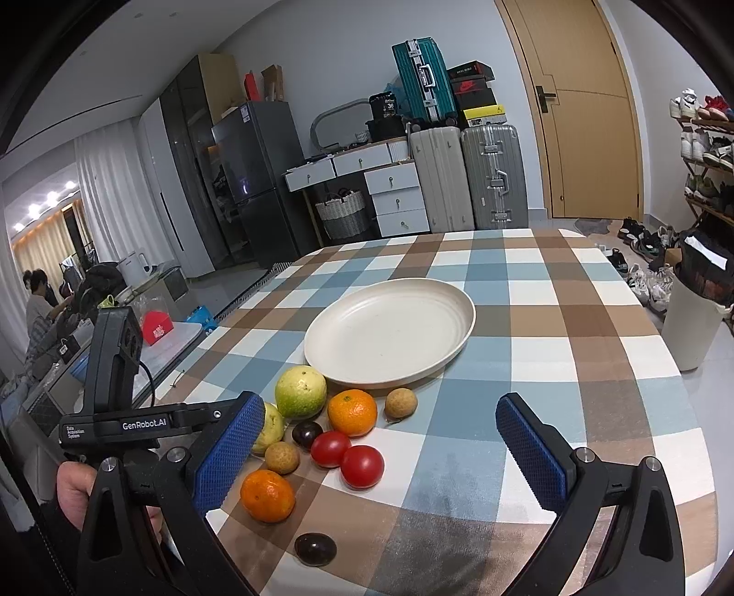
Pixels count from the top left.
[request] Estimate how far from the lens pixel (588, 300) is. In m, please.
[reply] 0.320 meters
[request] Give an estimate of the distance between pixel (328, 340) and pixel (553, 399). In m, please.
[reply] 0.282 meters
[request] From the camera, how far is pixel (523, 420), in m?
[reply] 0.086 meters
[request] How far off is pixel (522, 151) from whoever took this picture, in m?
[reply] 2.008 meters
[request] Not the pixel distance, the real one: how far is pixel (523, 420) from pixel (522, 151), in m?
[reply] 2.768 meters
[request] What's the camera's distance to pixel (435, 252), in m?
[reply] 0.576 meters
